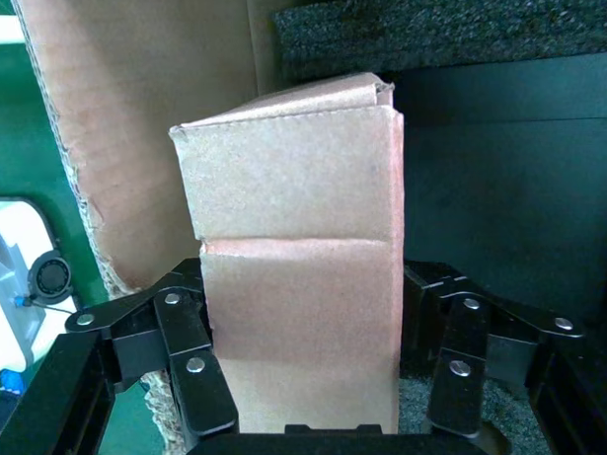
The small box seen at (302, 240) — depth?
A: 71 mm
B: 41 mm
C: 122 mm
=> C
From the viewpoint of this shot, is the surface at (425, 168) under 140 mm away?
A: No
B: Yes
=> A
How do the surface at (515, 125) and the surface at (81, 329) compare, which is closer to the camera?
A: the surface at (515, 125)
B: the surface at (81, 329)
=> B
